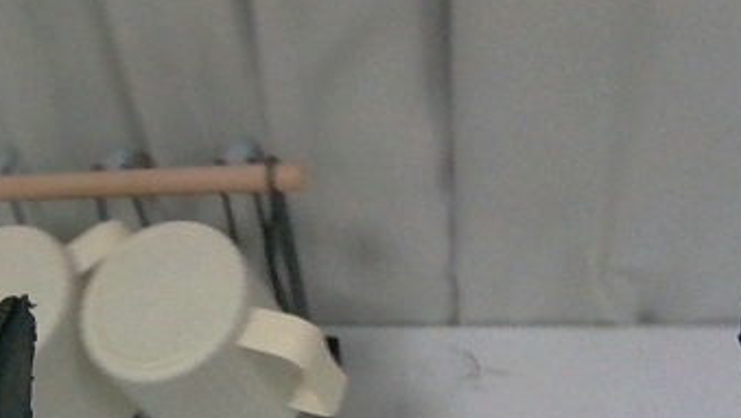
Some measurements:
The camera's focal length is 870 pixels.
Quick one: lateral offset from the jaws to the cup seen at column 186, row 331?
Answer:
4.7 cm to the left, more or less.
How far away from the viewer does the cup seen at column 186, row 331 sit?
Answer:
Somewhere near 34.9 cm.
From what the wrist cam shows, up or down to be dead-on the cup seen at column 186, row 331?
Answer:
In the picture, down.
